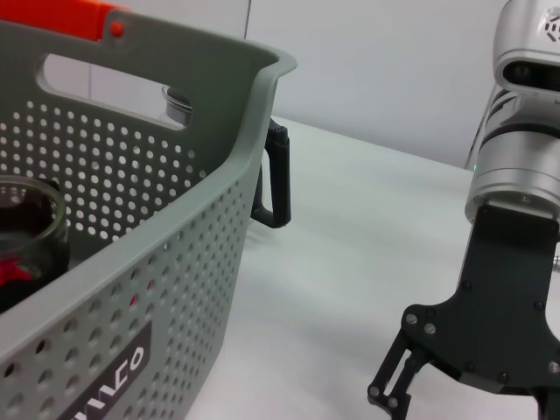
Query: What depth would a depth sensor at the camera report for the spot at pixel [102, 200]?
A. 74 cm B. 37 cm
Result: B
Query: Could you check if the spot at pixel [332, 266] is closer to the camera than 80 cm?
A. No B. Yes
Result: B
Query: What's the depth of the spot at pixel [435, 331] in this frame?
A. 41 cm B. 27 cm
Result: B
